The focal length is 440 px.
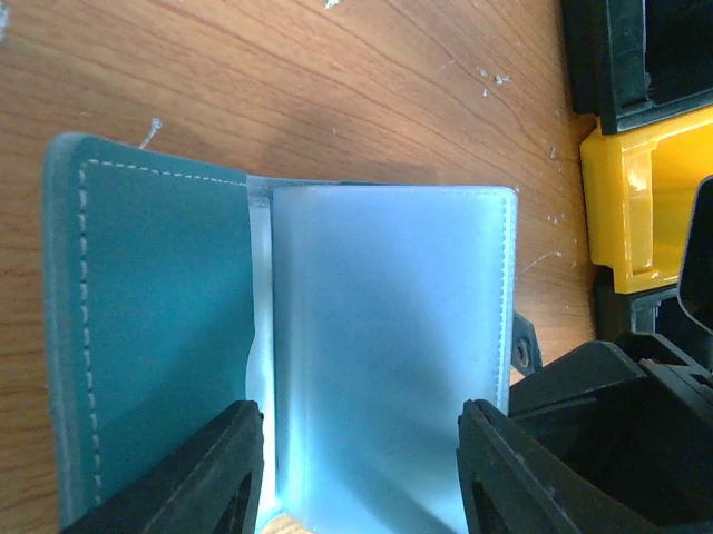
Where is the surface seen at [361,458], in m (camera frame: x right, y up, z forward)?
(0.002, -0.049, 0.110)

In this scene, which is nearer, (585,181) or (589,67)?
(589,67)

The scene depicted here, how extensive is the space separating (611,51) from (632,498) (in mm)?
237

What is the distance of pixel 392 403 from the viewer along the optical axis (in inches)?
4.22

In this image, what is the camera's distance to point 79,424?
66 millimetres

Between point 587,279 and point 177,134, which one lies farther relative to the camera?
point 587,279

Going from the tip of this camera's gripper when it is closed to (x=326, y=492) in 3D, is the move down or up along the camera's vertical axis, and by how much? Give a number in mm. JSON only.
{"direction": "down", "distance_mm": 24}

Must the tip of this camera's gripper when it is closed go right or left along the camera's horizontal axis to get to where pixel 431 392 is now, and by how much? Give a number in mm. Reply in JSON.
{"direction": "right", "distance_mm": 18}

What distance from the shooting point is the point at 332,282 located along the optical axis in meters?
0.107

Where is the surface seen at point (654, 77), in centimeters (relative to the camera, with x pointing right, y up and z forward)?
(24.7, 15.6, 35.2)

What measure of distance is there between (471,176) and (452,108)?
3.3 centimetres

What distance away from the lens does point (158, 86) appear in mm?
102

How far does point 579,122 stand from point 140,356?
0.329 m

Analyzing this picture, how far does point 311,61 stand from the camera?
13.4cm

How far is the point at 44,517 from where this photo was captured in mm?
92

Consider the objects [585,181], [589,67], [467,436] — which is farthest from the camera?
[585,181]

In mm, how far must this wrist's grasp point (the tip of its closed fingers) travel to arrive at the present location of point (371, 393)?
14

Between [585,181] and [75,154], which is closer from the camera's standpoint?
[75,154]

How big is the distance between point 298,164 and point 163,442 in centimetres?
8.6

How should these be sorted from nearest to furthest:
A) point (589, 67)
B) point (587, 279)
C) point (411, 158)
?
point (411, 158) < point (589, 67) < point (587, 279)

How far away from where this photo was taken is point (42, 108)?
8.6 cm

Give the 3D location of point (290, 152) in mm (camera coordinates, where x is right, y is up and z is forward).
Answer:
(-19, 35, 131)

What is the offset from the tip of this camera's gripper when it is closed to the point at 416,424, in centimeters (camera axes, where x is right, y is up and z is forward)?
(1.4, -0.3, 1.2)

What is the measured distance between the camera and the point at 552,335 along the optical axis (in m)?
0.301

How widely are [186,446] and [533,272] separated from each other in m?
0.245

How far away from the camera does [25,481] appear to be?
3.50 inches
